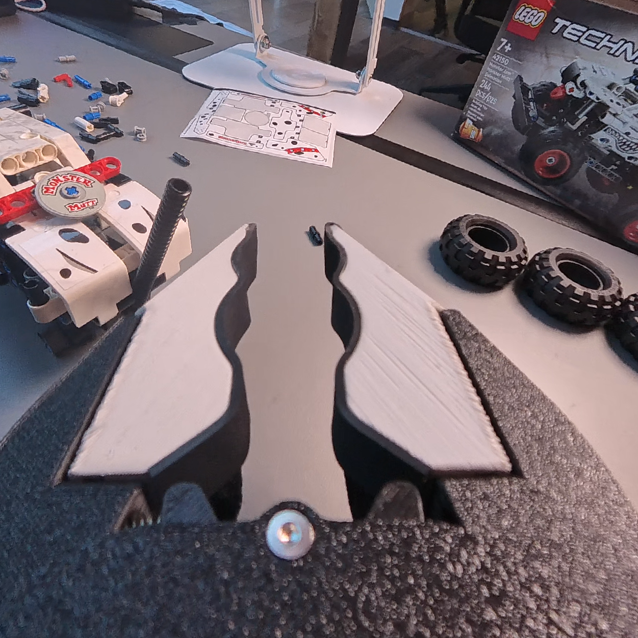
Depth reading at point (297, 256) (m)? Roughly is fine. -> 0.27 m
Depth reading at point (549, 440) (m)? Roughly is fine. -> 0.07 m
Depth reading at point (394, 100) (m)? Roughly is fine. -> 0.46 m
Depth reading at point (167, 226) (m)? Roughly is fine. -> 0.12 m
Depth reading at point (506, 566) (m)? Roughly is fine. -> 0.05 m
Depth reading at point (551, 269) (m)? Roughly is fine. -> 0.27 m
